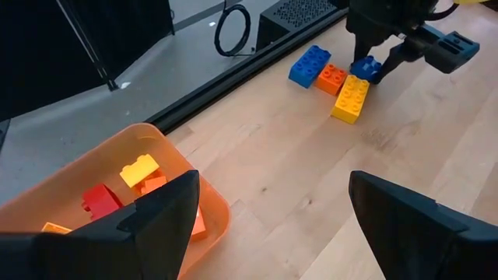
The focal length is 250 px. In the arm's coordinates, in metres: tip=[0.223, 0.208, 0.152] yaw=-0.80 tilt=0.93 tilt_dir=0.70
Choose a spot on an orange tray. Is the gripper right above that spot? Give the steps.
Orange tray: at (46, 183)
Spot straight below the gripper: (245, 252)
Gap right in the picture: about -0.161 m
Gap up in the picture: about 0.035 m
Picture right, in the arm's axes = (cos(yaw), sin(yaw)) = (cos(-0.80), sin(-0.80)) = (0.697, -0.717)
Picture up, in the arm's axes = (-sin(yaw), cos(yaw)) = (0.717, 0.697)
Move = gap right * picture right + gap up * picture up = -0.161 * (0.697, -0.717) + 0.035 * (0.717, 0.697) = (-0.087, 0.140) m
New position = tip + move = (0.223, 0.208) + (-0.087, 0.140) = (0.136, 0.348) m
Distance to move = sqrt((-0.087)^2 + 0.140^2) = 0.165 m
Lined up (within 0.02 m)? 0.165 >= 0.02, so no
